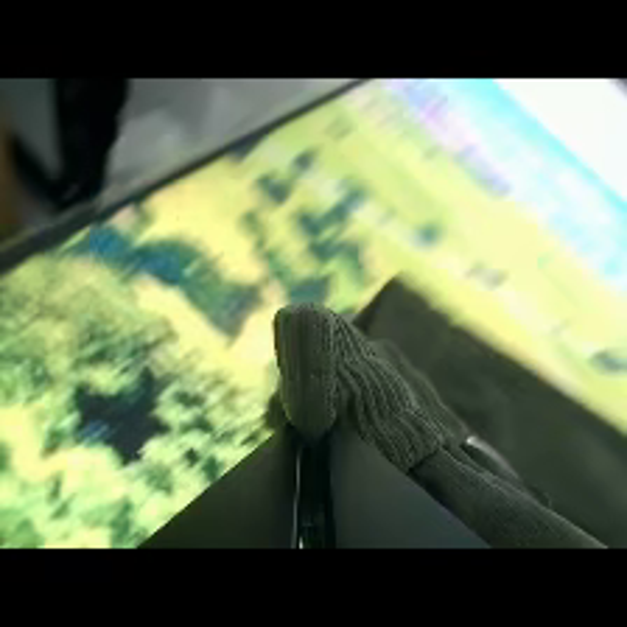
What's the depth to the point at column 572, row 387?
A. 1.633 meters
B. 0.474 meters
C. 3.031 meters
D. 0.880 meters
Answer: B. 0.474 meters
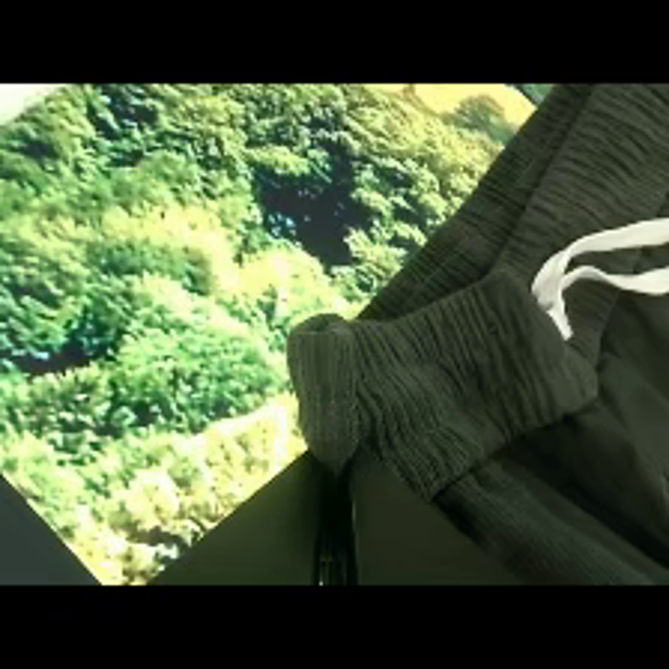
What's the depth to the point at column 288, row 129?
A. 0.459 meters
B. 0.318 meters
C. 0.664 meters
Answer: B. 0.318 meters
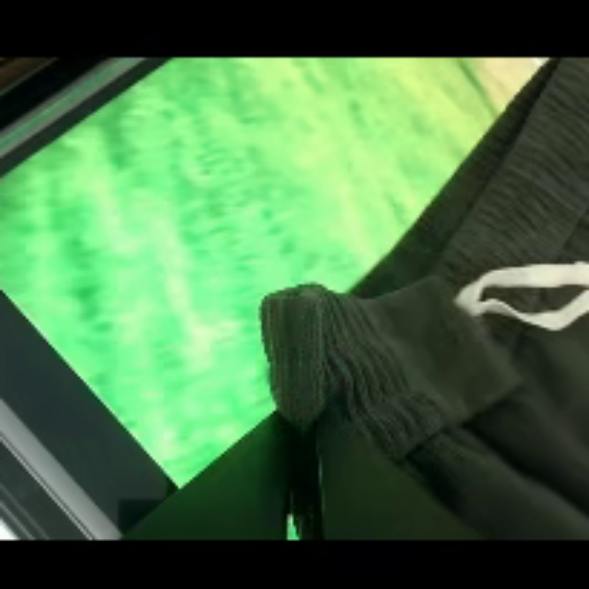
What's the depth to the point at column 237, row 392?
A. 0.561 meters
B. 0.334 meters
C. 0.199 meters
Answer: B. 0.334 meters
